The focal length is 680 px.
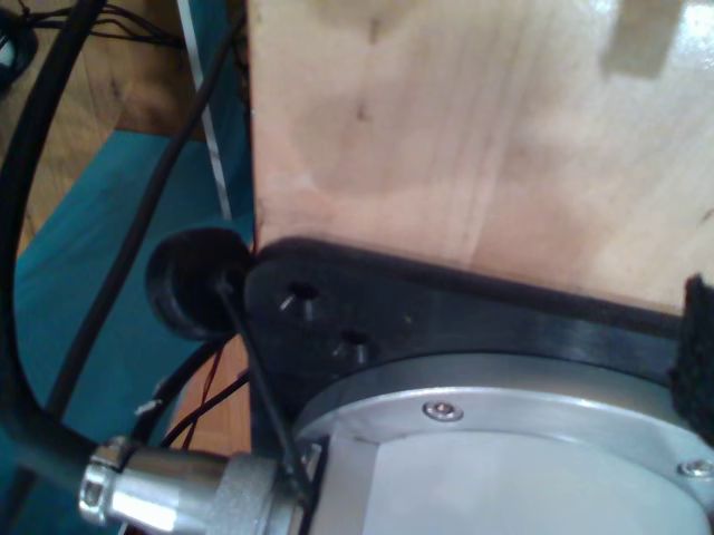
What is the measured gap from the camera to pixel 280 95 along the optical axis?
0.373ft

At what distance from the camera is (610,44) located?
0.318 ft

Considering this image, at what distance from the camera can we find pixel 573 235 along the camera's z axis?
0.124 meters

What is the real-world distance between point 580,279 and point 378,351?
0.153 ft

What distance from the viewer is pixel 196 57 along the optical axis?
36.81 inches

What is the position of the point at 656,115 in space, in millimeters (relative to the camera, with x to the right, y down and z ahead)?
(46, -24, 103)

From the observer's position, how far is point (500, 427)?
0.148 m

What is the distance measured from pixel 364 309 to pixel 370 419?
0.095 feet

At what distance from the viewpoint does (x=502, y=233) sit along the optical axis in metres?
0.127

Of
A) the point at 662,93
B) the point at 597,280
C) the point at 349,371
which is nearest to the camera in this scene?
the point at 662,93

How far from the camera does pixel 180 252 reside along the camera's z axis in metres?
0.148

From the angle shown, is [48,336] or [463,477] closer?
[463,477]

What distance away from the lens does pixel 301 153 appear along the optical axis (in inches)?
4.80

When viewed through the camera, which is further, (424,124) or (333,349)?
(333,349)

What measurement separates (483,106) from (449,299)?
4.2 centimetres

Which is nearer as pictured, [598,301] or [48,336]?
[598,301]

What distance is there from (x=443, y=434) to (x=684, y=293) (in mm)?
56

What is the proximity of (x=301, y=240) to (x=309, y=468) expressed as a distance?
59 mm

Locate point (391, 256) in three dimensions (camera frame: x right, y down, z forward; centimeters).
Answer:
(0.7, -0.3, 13.7)

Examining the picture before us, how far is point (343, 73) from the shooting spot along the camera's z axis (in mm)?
108

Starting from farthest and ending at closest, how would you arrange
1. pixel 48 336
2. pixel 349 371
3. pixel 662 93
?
1. pixel 48 336
2. pixel 349 371
3. pixel 662 93

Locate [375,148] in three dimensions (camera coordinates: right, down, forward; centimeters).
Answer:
(0.4, -2.1, 11.8)

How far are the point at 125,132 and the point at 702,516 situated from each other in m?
1.358
